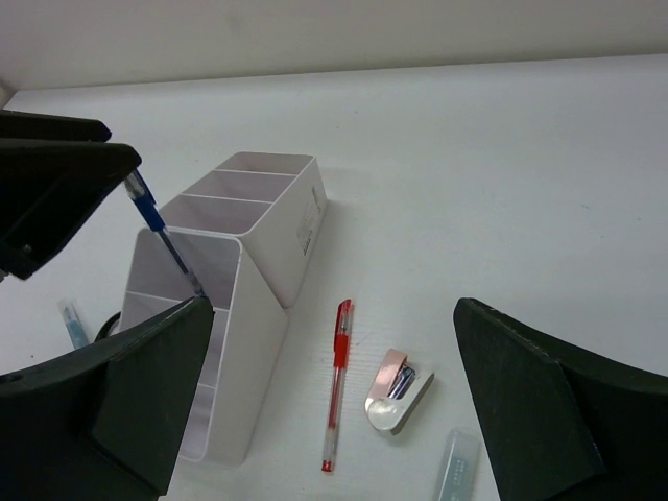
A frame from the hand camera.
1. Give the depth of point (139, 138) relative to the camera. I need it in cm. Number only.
61.6
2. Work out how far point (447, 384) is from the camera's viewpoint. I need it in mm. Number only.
344
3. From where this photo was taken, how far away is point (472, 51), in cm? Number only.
54.6
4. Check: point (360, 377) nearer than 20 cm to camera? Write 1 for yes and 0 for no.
0
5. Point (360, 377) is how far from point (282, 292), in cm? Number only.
10.3
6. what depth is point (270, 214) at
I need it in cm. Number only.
33.3
